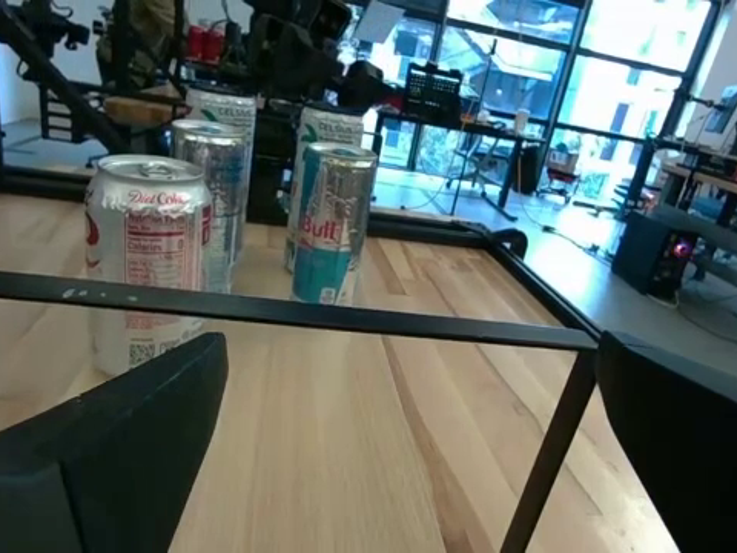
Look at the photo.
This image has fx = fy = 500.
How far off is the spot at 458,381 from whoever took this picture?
43.5 cm
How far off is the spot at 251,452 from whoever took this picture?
31.6 cm
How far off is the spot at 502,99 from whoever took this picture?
409.1 cm
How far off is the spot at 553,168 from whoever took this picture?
432.8 cm
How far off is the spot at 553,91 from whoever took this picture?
408.0 cm
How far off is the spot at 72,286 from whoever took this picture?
12.4 cm
